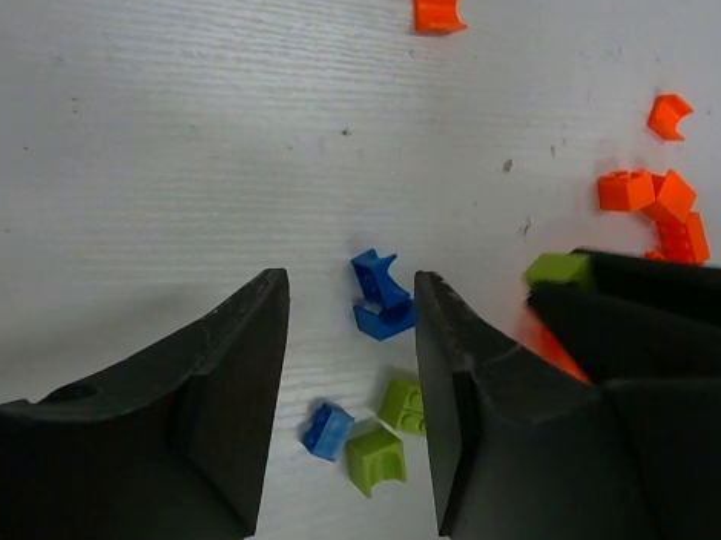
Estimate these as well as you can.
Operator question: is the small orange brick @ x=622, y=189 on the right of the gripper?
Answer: Yes.
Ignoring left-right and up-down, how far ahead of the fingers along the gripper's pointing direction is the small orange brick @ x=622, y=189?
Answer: ~8.5 centimeters.
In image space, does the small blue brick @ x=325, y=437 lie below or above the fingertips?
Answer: Below.
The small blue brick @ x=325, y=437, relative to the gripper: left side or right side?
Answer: Left.
